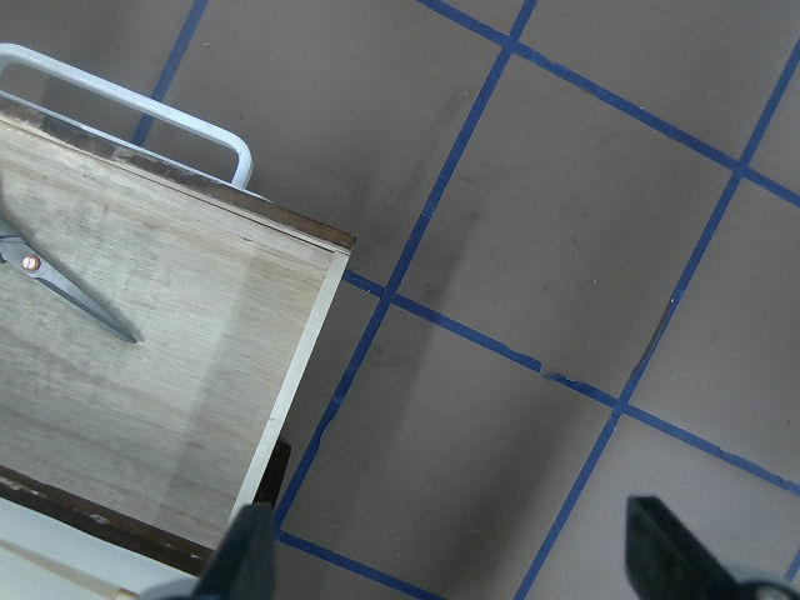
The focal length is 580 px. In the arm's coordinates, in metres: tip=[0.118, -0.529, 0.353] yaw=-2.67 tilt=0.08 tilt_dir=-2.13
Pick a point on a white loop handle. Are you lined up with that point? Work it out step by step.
White loop handle: at (13, 55)
Where the gripper would land: (389, 345)
Gap right in the image ≈ -0.227 m
Gap up in the image ≈ 0.199 m
Image right, in the arm's axes = (cos(yaw), sin(yaw)) = (cos(-2.67), sin(-2.67)) = (-0.891, -0.454)
Image up, in the arm's axes = (-sin(yaw), cos(yaw)) = (0.454, -0.891)
Move = gap right * image right + gap up * image up = -0.227 * (-0.891, -0.454) + 0.199 * (0.454, -0.891) = (0.293, -0.074) m
New position = tip + move = (0.118, -0.529) + (0.293, -0.074) = (0.411, -0.603) m
Distance to move = sqrt(0.293^2 + (-0.074)^2) = 0.302 m
Lined up (within 0.02 m)? 0.302 >= 0.02, so no
